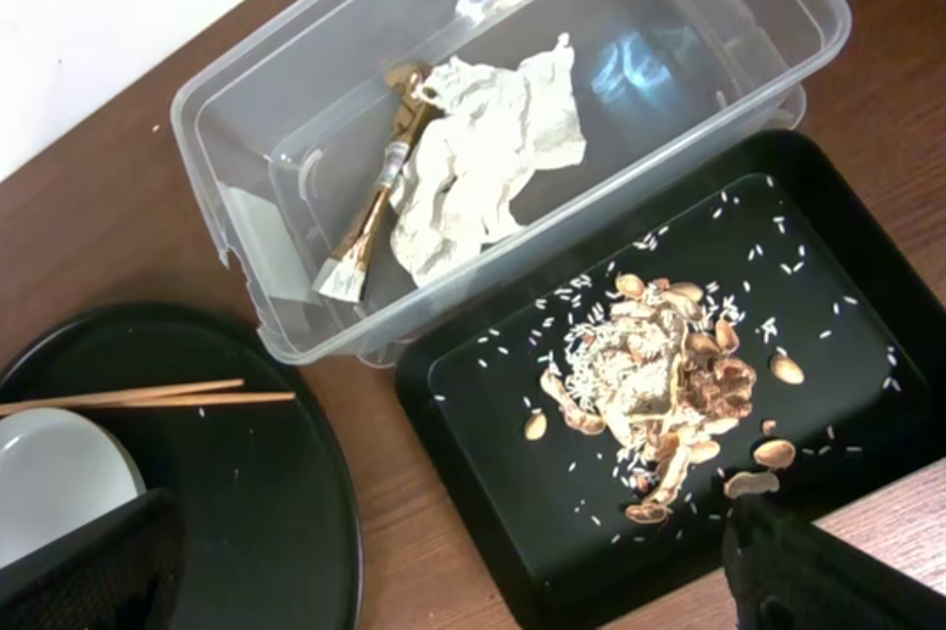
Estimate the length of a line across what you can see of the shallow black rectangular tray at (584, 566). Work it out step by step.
True size ≈ 27.7 cm
Edges: (456, 503), (907, 266)
Size in the image = √((907 − 456)² + (503 − 266)²) = 509 px
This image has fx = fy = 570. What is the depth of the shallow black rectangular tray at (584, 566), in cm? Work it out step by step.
Distance from the camera = focal length × true size / size in the image = 570 × 27.7 / 509 = 31.0 cm
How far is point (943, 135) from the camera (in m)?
0.32
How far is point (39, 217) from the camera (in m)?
0.49
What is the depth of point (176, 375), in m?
0.43
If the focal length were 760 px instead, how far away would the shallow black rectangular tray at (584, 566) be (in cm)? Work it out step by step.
Distance from the camera = focal length × true size / size in the image = 760 × 27.7 / 509 = 41.4 cm
